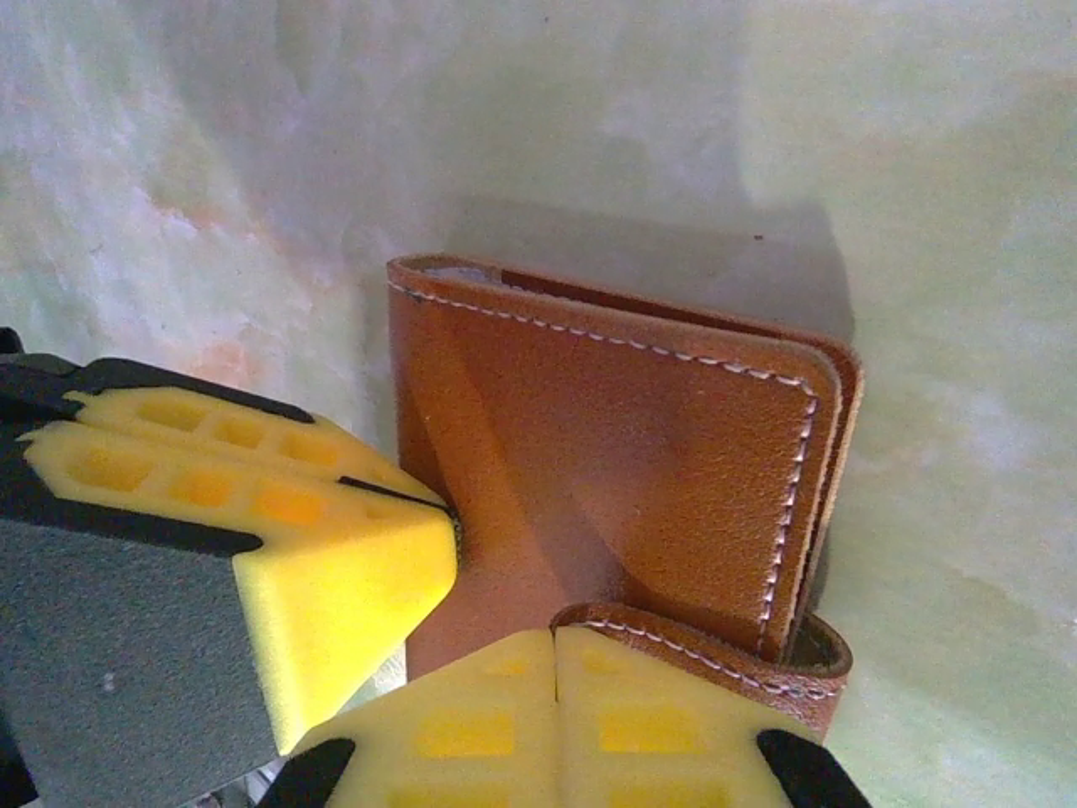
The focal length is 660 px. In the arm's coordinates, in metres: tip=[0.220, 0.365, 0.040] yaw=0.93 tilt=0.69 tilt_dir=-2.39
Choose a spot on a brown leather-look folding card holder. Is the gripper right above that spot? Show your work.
Brown leather-look folding card holder: pixel (636, 453)
Where the gripper would land: (588, 633)
Offset right in the image ≈ 0.007 m
Offset up in the image ≈ 0.031 m
Image right, in the arm's axes = (cos(yaw), sin(yaw)) = (cos(0.93), sin(0.93)) = (0.598, 0.802)
Image up, in the arm's axes = (-sin(yaw), cos(yaw)) = (-0.802, 0.598)
Move = offset right · image right + offset up · image up = 0.007 · (0.598, 0.802) + 0.031 · (-0.802, 0.598) = (-0.021, 0.024) m
New position = tip + move = (0.220, 0.365) + (-0.021, 0.024) = (0.199, 0.389) m
Distance to move = √((-0.021)² + 0.024²) = 0.032 m
Lined up (within 0.02 m)? 0.032 ≥ 0.02, so no
